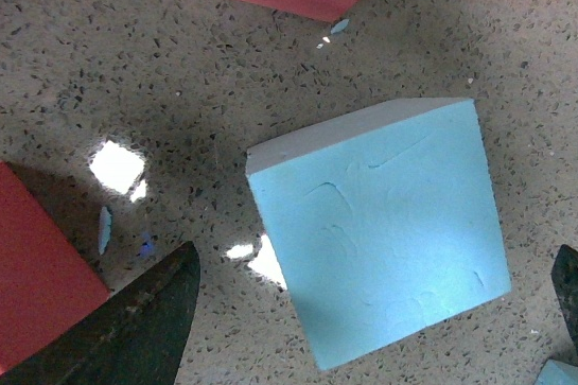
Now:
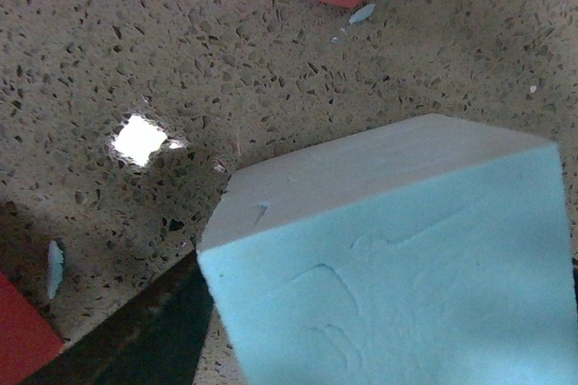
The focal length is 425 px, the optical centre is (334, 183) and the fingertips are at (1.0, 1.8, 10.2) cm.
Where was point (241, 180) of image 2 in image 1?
[258, 148]
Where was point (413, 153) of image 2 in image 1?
[379, 119]
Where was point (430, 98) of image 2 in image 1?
[393, 88]
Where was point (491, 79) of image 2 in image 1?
[438, 73]
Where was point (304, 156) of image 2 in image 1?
[302, 131]
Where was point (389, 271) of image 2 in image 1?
[371, 186]
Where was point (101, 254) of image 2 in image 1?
[141, 217]
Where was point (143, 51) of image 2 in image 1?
[176, 56]
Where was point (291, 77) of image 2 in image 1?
[288, 75]
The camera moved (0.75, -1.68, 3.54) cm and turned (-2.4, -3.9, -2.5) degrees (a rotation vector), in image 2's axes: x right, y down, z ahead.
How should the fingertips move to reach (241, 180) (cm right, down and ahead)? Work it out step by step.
In image 1: (258, 148)
Lens distortion: small
Corrected for the turn = (258, 148) rotated by (2.4, 3.9, 2.5) degrees = (289, 128)
Shift in y = 128 - 180 = -52 px
Pixels from centre = 128 - 183 = -55 px
Depth = (focal length * move down - pixels from centre * move ahead) / shift = (425 * (-1.68) - (-55) * 3.54) / (-52) = (-714 - (-194.7)) / (-52) = -519.3 / (-52) = 10.0 cm
Right of the camera = (x - centre x) * depth / focal length = (241 - 334) * 10.0 / 425 = -2.2 cm
Down from the camera = (y - centre y) * depth / focal length = (180 - 183) * 10.0 / 425 = -0.1 cm
From the fingertips = (right, down, depth) - fingertips = (-2.2, -0.1, 10.0) - (1.0, 1.8, 10.2) = (-3.2, -1.9, -0.2) cm
Between the fingers? maybe
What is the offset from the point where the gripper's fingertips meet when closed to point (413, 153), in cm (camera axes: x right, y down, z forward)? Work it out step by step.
In image 1: (379, 119)
Lens distortion: small
Corrected for the turn = (379, 119) rotated by (2.4, 3.9, 2.5) degrees = (412, 103)
Shift in y = 103 - 153 = -50 px
Pixels from centre = 103 - 183 = -80 px
Depth = (focal length * move down - pixels from centre * move ahead) / shift = (425 * (-1.68) - (-80) * 3.54) / (-50) = (-714 - (-283.2)) / (-50) = -430.8 / (-50) = 8.6 cm
Right of the camera = (x - centre x) * depth / focal length = (413 - 334) * 8.6 / 425 = 1.6 cm
Down from the camera = (y - centre y) * depth / focal length = (153 - 183) * 8.6 / 425 = -0.6 cm
From the fingertips = (right, down, depth) - fingertips = (1.6, -0.6, 8.6) - (1.0, 1.8, 10.2) = (0.6, -2.4, -1.6) cm
Between the fingers? no
